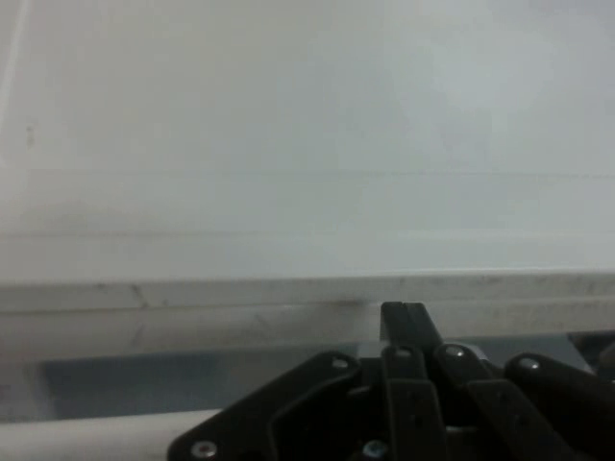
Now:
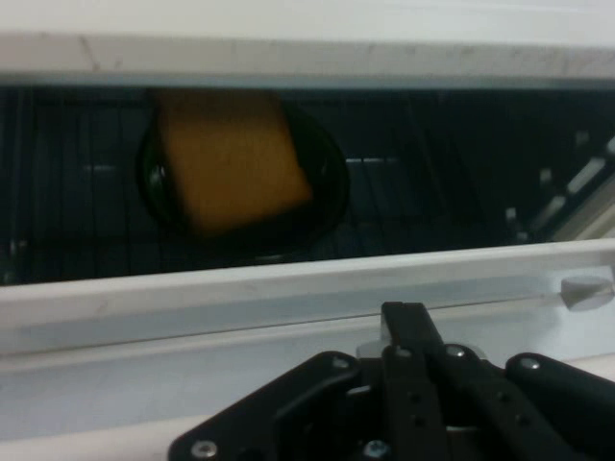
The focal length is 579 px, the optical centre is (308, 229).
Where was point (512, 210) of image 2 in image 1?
hidden
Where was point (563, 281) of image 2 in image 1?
hidden
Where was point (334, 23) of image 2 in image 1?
[367, 259]
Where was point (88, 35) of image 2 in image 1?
[141, 283]
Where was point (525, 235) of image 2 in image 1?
hidden
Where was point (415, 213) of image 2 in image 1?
hidden
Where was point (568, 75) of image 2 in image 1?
[594, 294]
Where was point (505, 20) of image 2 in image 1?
[530, 248]
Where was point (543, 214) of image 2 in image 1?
hidden
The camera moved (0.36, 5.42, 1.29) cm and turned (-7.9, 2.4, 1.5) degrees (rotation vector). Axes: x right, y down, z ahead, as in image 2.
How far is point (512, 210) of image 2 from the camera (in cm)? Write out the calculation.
Match in image 1: hidden, so can't triangulate
Depth by eye: about 48.0 cm
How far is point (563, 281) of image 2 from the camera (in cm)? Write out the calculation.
Match in image 1: hidden, so can't triangulate
Depth by eye: about 47.9 cm
